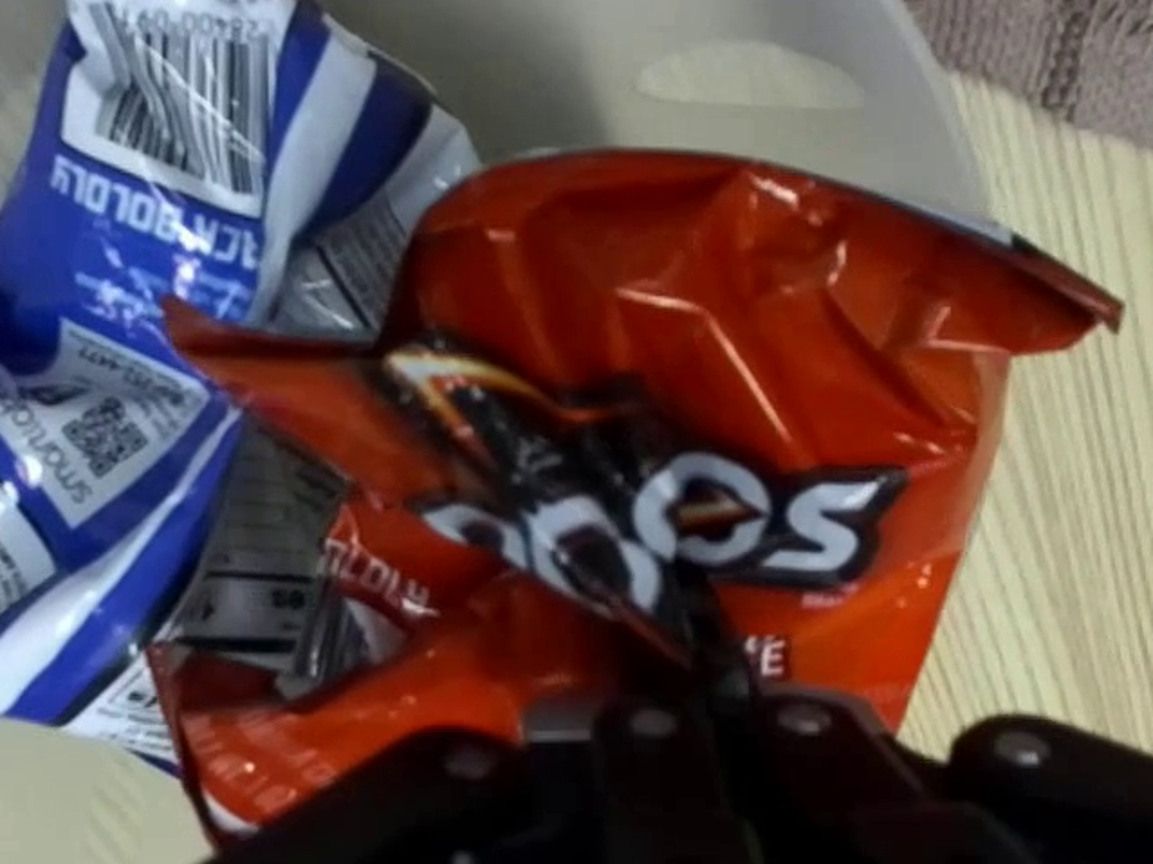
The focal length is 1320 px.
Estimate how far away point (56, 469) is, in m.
0.20
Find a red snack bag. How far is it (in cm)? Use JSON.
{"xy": [655, 422], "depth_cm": 14.8}
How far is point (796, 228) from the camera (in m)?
0.15
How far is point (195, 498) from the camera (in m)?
0.18
